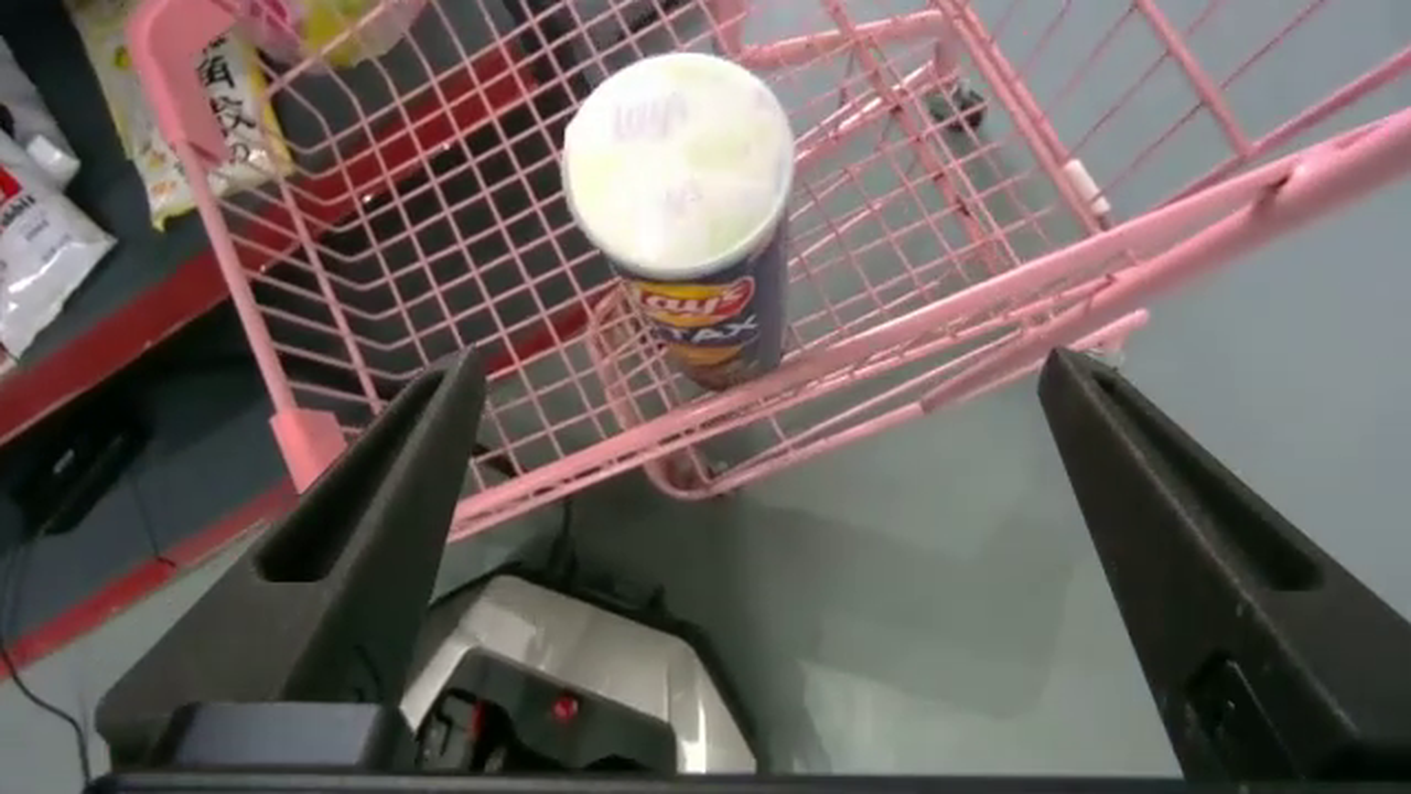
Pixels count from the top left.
Estimate the distance from the camera to the white lid located at x=677, y=140. No need to be exact. Reply in plain English.
I'd say 9 in.

Please work out how wide the white lid located at x=677, y=140 is. No need to be exact. Reply in plain English.
Looks like 3 in.

